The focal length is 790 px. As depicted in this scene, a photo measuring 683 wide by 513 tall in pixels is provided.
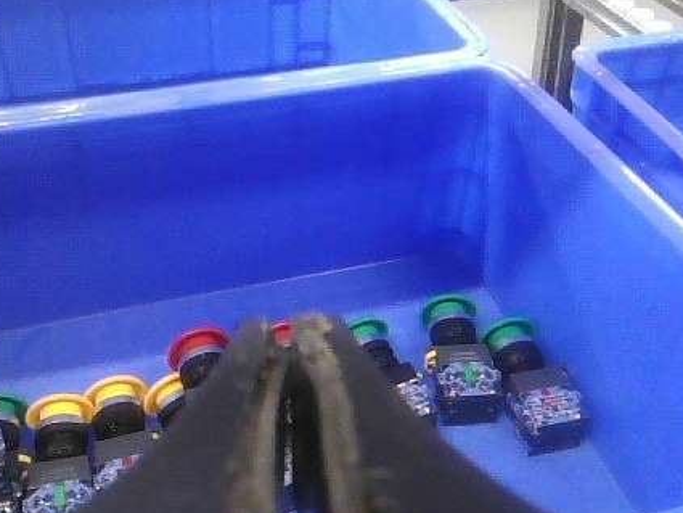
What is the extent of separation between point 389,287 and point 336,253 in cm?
4.5

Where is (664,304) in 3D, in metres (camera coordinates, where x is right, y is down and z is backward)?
(0.155, 0.022, -0.398)

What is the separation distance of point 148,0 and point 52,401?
0.433 meters

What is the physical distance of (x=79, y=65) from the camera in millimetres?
751

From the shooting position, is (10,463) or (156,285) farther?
(156,285)

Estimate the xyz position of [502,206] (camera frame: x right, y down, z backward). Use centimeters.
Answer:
(10.7, -3.4, -53.3)

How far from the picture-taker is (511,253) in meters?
0.533

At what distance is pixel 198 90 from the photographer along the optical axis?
0.474 m

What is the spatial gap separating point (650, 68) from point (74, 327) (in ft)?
1.417

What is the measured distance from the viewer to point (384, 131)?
1.696ft

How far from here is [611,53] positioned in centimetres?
53.6

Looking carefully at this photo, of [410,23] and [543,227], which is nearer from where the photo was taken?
[543,227]

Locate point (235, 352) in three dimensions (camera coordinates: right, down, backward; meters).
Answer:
(-0.015, 0.014, -0.113)

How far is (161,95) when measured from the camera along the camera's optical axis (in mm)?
467

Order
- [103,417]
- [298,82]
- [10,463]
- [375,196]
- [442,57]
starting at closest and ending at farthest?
[10,463] → [103,417] → [298,82] → [442,57] → [375,196]

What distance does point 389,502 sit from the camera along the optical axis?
2.88 inches

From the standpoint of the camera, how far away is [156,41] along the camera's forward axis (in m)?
0.758

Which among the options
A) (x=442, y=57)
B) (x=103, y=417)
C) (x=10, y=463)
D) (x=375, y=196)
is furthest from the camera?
(x=375, y=196)

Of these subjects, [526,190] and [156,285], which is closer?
[526,190]

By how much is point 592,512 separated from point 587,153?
19.4 centimetres

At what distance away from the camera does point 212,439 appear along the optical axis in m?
0.087

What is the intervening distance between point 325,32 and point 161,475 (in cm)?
76.5

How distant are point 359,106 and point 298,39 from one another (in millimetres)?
330
